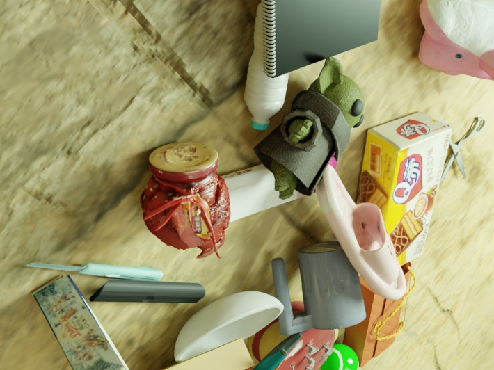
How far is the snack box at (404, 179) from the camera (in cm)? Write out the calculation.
Opposite edges: (437, 119), (400, 264)
Real span ≈ 21.7 cm
Apparent span = √((437 - 400)² + (264 - 119)²) = 150 px
Focal length ≈ 640 px
Depth = focal length · real span / apparent span = 640 · 21.7 / 150 = 92.6 cm
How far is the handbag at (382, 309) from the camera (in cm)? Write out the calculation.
Opposite edges: (402, 266), (367, 362)
Real span ≈ 17.4 cm
Apparent span = √((402 - 367)² + (362 - 266)²) = 102 px
Depth = focal length · real span / apparent span = 640 · 17.4 / 102 = 109.2 cm
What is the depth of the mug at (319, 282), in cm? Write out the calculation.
Opposite edges: (316, 243), (327, 329)
Real span ≈ 11.8 cm
Apparent span = √((327 - 316)² + (329 - 243)²) = 87 px
Depth = focal length · real span / apparent span = 640 · 11.8 / 87 = 86.8 cm
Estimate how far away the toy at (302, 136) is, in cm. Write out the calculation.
Opposite edges: (357, 84), (274, 187)
Real span ≈ 14.8 cm
Apparent span = √((357 - 274)² + (187 - 84)²) = 132 px
Depth = focal length · real span / apparent span = 640 · 14.8 / 132 = 71.8 cm
